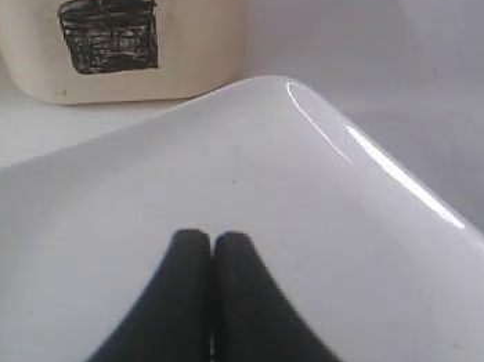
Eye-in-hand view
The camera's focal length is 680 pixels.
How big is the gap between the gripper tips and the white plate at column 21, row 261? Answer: 22.8 cm.
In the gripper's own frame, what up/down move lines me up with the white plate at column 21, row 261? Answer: 11.6 cm down.
